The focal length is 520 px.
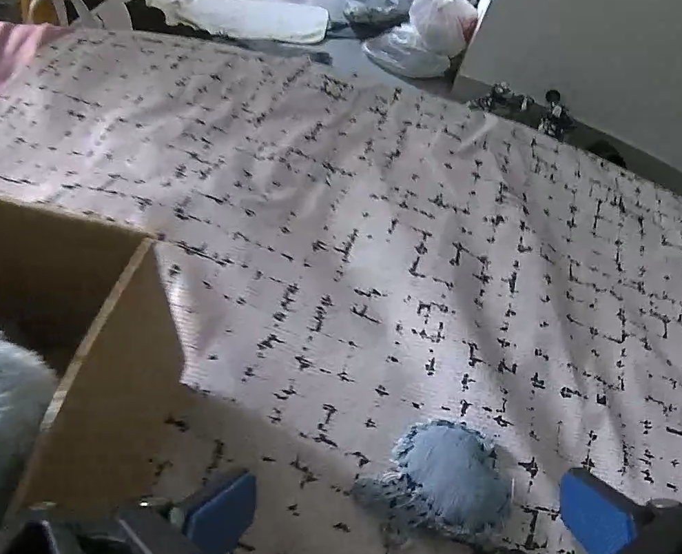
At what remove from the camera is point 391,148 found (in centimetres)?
37.9

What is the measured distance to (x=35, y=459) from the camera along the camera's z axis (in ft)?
0.354

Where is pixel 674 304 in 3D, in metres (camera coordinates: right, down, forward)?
(0.244, 0.013, 0.321)

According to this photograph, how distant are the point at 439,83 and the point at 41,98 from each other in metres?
1.142

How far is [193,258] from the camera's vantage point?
0.279 metres

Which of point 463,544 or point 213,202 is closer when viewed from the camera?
point 463,544

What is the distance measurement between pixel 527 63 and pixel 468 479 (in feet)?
4.167

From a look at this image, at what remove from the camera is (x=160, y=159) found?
0.328 meters

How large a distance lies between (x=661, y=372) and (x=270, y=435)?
247 millimetres

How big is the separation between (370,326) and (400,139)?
6.94 inches

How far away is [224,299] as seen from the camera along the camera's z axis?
0.267 m

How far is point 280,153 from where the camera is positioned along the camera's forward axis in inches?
13.91

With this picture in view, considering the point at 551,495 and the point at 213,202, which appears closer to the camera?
the point at 551,495

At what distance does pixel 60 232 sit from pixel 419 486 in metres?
0.179

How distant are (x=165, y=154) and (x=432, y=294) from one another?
0.665ft

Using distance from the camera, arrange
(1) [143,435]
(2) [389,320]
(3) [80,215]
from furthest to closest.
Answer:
(2) [389,320] > (1) [143,435] > (3) [80,215]

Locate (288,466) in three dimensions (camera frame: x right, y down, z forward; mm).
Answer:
(-24, 81, 211)

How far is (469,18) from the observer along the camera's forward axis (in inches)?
47.18

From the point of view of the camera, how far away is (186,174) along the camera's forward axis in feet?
1.049

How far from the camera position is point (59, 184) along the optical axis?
311mm

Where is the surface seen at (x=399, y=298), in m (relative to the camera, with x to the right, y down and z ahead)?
(0.033, 0.012, 0.286)

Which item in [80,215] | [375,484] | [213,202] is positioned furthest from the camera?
[213,202]

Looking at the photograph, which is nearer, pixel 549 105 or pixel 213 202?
pixel 213 202
